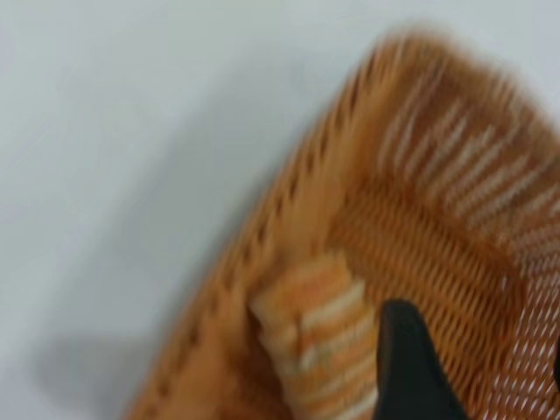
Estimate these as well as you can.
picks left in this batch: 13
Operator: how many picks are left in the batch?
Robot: There are 13 picks left.
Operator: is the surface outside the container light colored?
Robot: Yes, it's pale.
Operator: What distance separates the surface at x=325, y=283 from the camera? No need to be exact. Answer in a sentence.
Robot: The surface at x=325, y=283 is at a depth of 269mm.
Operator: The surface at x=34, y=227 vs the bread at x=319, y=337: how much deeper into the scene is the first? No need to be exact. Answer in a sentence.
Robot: Measured from the camera, the surface at x=34, y=227 sits behind the bread at x=319, y=337 by 48mm.
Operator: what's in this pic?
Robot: A blurry close-up of a brown woven basket on a pale surface, with a light tan, ridged item inside and dark gripper fingers at the edge.
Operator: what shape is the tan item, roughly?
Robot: Elongated, with ridges
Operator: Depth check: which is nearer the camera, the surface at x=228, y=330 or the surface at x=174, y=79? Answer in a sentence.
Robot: Looking at the surface at x=228, y=330 and the surface at x=174, y=79, what sits nearer the lens is the surface at x=228, y=330.
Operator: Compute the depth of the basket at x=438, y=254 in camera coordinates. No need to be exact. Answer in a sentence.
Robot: The range from the camera to the basket at x=438, y=254 is 354mm.
